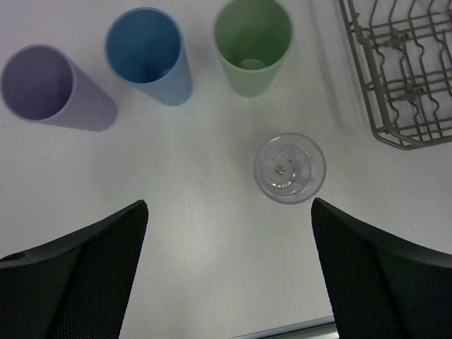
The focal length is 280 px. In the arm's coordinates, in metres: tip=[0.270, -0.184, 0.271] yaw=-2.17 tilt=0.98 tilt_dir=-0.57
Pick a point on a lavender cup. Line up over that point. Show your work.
Lavender cup: at (43, 85)
Where the gripper would land: (235, 200)
Gap right in the image ≈ -0.243 m
Gap up in the image ≈ 0.147 m
Image right, in the arm's axes = (cos(yaw), sin(yaw)) = (cos(-2.17), sin(-2.17)) = (-0.564, -0.826)
Image up, in the arm's axes = (-sin(yaw), cos(yaw)) = (0.826, -0.564)
Move = gap right × image right + gap up × image up = -0.243 × (-0.564, -0.826) + 0.147 × (0.826, -0.564) = (0.258, 0.118) m
Target = tip + move = (0.270, -0.184) + (0.258, 0.118) = (0.528, -0.066) m
Length of the move = √(0.258² + 0.118²) = 0.284 m
Lined up already (within 0.02 m)? 0.284 ≥ 0.02, so no
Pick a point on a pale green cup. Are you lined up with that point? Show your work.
Pale green cup: at (252, 42)
Where the gripper would land: (235, 200)
Gap right in the image ≈ 0.023 m
Gap up in the image ≈ 0.209 m
Image right, in the arm's axes = (cos(yaw), sin(yaw)) = (cos(-2.17), sin(-2.17)) = (-0.564, -0.826)
Image up, in the arm's axes = (-sin(yaw), cos(yaw)) = (0.826, -0.564)
Move = gap right × image right + gap up × image up = 0.023 × (-0.564, -0.826) + 0.209 × (0.826, -0.564) = (0.160, -0.137) m
Target = tip + move = (0.270, -0.184) + (0.160, -0.137) = (0.430, -0.321) m
Length of the move = √(0.160² + (-0.137)²) = 0.211 m
Lined up (within 0.02 m)? 0.211 ≥ 0.02, so no
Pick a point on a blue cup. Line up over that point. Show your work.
Blue cup: at (148, 53)
Where the gripper would land: (235, 200)
Gap right in the image ≈ -0.115 m
Gap up in the image ≈ 0.194 m
Image right, in the arm's axes = (cos(yaw), sin(yaw)) = (cos(-2.17), sin(-2.17)) = (-0.564, -0.826)
Image up, in the arm's axes = (-sin(yaw), cos(yaw)) = (0.826, -0.564)
Move = gap right × image right + gap up × image up = -0.115 × (-0.564, -0.826) + 0.194 × (0.826, -0.564) = (0.225, -0.014) m
Target = tip + move = (0.270, -0.184) + (0.225, -0.014) = (0.495, -0.198) m
Length of the move = √(0.225² + (-0.014)²) = 0.225 m
Lined up already (within 0.02 m)? 0.225 ≥ 0.02, so no
